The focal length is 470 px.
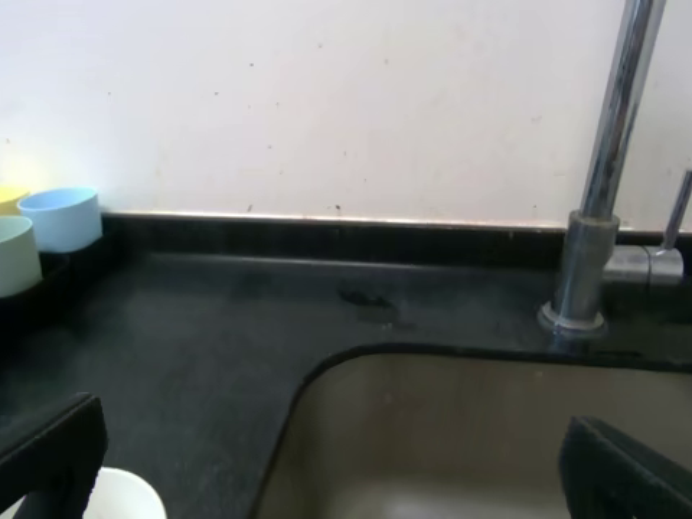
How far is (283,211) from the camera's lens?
518mm

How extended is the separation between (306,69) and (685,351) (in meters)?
0.402

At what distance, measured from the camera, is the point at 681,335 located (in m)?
0.386

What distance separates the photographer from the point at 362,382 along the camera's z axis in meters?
0.354

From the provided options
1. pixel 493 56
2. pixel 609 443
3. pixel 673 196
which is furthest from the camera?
pixel 673 196

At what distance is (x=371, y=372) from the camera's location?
356 mm

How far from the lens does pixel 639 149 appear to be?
0.454 meters

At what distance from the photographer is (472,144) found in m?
0.466

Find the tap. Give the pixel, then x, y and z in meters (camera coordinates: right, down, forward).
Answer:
(601,188), at (0.196, -0.055, 0.366)

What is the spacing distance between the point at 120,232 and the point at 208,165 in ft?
0.439

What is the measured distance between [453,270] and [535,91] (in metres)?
0.185

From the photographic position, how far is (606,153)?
355 millimetres

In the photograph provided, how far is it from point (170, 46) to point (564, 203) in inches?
16.54

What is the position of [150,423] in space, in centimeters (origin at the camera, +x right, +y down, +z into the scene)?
(-13.1, 10.9, 30.9)

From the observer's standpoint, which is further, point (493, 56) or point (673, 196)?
point (673, 196)

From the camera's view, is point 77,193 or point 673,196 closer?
point 673,196

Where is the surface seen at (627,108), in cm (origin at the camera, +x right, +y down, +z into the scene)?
(20.0, -10.7, 34.0)

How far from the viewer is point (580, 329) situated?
389mm
